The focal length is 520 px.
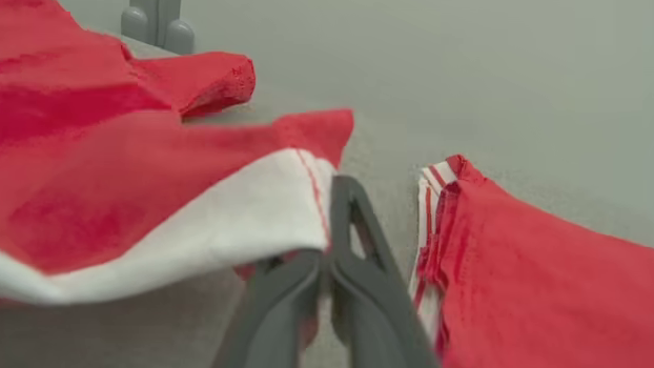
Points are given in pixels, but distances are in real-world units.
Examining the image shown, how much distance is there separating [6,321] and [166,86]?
0.481 ft

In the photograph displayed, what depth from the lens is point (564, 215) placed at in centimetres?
37.6

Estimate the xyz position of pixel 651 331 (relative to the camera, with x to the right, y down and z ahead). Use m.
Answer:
(0.153, 0.070, 0.255)

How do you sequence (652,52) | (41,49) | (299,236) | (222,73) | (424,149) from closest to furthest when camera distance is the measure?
1. (299,236)
2. (41,49)
3. (222,73)
4. (424,149)
5. (652,52)

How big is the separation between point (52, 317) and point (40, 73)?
11.7 centimetres

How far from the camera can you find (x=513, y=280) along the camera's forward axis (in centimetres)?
25.5

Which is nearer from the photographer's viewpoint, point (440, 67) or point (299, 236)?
point (299, 236)

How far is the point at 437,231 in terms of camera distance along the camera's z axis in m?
0.276

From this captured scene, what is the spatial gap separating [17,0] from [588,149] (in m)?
0.693

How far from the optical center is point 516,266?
0.857 feet

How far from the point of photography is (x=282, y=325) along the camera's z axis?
73 mm

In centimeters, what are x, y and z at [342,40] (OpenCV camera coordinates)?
(2.0, -19.3, 69.4)

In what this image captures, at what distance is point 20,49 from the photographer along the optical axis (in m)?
0.255

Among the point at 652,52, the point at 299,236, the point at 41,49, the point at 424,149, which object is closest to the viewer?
the point at 299,236

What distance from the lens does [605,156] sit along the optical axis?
72.4 centimetres

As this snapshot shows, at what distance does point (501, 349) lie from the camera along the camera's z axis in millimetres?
220

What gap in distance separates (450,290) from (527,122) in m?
0.541

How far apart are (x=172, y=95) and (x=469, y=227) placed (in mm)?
176

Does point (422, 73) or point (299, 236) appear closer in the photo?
point (299, 236)

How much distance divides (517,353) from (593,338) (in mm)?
46

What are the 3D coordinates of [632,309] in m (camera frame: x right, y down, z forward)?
(0.148, 0.061, 0.261)

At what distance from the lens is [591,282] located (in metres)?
0.267

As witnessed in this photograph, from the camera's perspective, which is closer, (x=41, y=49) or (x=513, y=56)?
(x=41, y=49)
